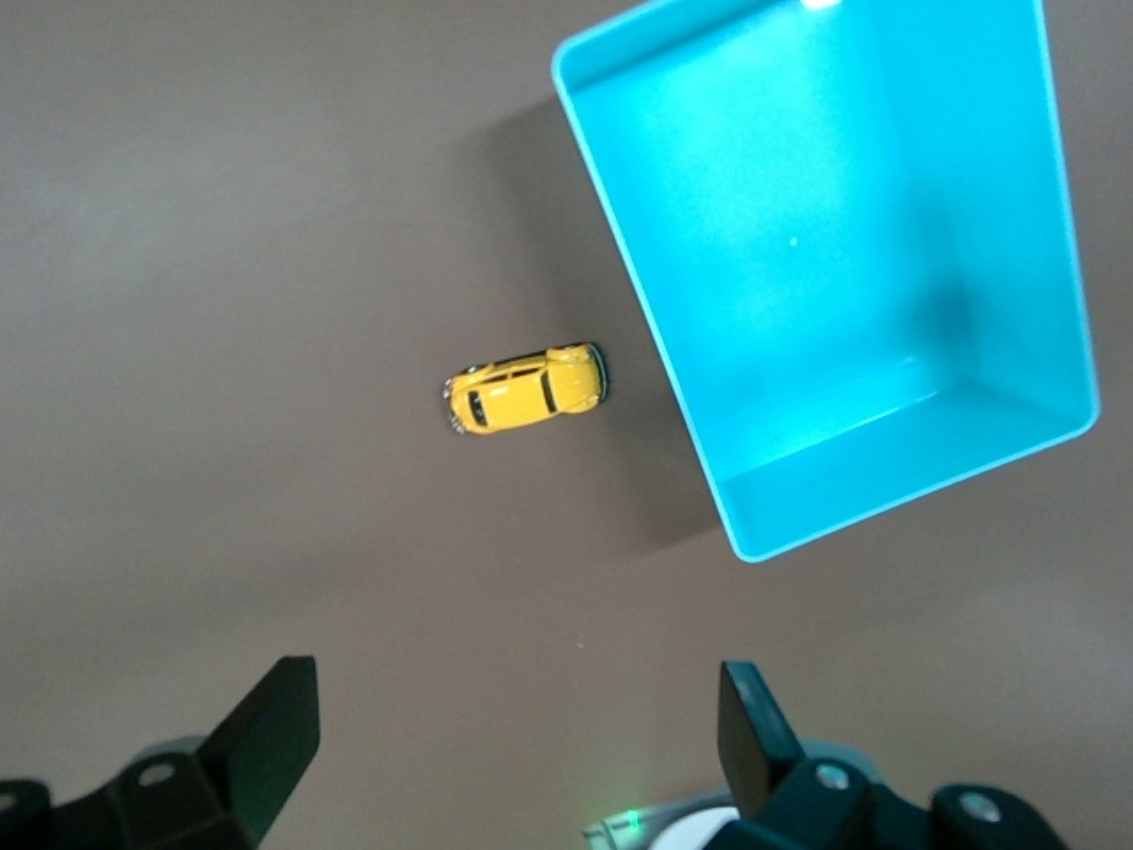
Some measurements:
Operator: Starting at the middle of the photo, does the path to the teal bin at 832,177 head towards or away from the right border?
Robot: towards
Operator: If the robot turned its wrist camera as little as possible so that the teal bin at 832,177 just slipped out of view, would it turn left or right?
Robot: left
